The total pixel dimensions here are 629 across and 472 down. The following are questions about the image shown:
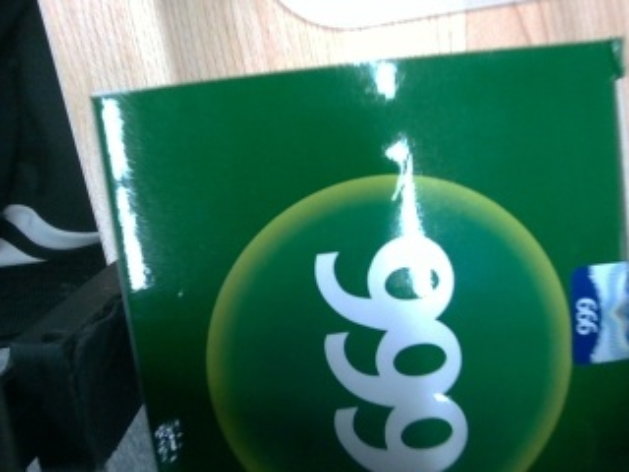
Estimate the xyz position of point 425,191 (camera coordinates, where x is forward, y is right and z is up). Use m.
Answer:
(0.060, 0.016, 0.006)

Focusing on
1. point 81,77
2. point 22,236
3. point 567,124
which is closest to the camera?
point 567,124

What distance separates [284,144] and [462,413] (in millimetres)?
48

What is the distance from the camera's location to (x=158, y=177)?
0.061 metres

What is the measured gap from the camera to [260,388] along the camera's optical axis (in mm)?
65

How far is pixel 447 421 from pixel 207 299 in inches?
1.60

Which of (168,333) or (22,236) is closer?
(168,333)

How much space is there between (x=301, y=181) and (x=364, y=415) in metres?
0.036

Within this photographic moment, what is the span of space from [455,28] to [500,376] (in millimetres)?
113

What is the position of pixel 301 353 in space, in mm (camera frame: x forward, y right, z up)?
(64, -2, -17)

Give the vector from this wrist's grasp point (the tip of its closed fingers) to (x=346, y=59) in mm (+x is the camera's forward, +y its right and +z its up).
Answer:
(23, -3, 62)

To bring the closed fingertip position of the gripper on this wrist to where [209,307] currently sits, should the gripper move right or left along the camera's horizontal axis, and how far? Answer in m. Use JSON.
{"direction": "left", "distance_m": 0.028}

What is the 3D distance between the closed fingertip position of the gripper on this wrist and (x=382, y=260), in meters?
0.051

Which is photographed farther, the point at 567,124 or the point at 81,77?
the point at 81,77

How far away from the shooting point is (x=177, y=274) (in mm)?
63

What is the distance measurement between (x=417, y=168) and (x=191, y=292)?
0.037 meters

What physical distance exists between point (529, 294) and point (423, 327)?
1.6cm

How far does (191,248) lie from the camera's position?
0.062 meters

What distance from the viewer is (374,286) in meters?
0.062

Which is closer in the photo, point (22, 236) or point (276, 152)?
point (276, 152)

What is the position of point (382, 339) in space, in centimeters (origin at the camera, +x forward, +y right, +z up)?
(6.3, 1.0, -1.5)

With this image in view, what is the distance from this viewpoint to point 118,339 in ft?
0.229

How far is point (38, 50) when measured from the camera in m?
0.205

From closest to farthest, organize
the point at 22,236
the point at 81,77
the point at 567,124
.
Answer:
the point at 567,124
the point at 81,77
the point at 22,236

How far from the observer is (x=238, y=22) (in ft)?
0.431

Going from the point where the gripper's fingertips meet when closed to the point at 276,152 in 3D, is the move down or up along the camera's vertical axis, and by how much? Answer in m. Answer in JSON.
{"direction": "up", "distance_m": 0.018}

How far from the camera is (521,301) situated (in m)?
0.062
